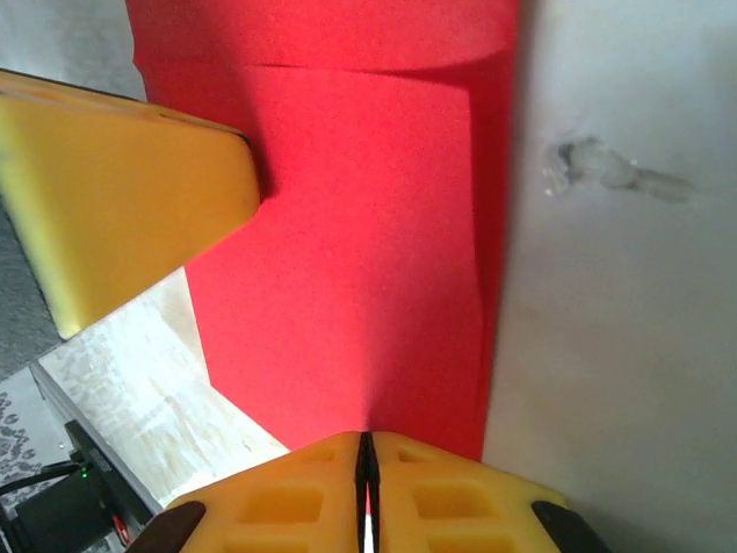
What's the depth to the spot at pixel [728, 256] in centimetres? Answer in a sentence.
Measured from the camera, the spot at pixel [728, 256] is 4.2 cm away.

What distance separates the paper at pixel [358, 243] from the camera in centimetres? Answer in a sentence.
The z-distance from the camera to the paper at pixel [358, 243] is 7.6 cm.

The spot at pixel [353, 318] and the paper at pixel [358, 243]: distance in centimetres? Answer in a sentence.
As the crow flies, the spot at pixel [353, 318] to the paper at pixel [358, 243] is 1.5 cm.

